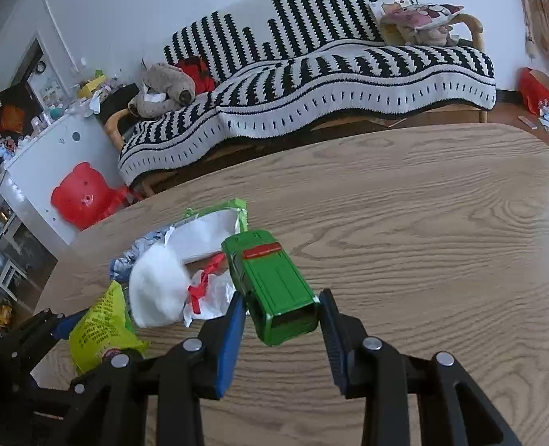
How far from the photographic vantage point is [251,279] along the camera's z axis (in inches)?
4.60

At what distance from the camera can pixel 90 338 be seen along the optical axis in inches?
4.40

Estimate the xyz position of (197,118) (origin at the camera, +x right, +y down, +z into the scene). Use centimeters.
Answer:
(-28.8, -39.4, 83.2)

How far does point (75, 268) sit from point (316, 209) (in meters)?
0.53

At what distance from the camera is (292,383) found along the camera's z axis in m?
0.15

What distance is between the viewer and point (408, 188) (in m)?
0.24

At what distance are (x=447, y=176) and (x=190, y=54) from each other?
4.700ft

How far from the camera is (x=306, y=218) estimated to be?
26.6cm

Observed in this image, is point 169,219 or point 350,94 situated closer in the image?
point 169,219

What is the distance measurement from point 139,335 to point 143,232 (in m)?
0.20

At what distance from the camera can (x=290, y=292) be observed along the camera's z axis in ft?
0.36

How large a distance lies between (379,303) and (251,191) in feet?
0.75

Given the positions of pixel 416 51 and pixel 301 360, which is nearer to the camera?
pixel 301 360

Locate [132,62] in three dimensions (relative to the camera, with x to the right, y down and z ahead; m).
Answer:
(-0.979, -1.115, 1.211)

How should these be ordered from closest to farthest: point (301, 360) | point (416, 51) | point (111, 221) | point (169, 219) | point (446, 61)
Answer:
1. point (301, 360)
2. point (169, 219)
3. point (111, 221)
4. point (446, 61)
5. point (416, 51)

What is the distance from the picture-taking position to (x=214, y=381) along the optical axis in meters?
0.06

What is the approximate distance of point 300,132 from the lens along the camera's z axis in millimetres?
805

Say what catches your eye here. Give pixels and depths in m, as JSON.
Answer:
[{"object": "green toy car", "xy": [269, 280], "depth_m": 0.117}, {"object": "red bear-shaped stool", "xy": [81, 196], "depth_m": 1.039}, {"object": "packet", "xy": [101, 328], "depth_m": 0.121}]
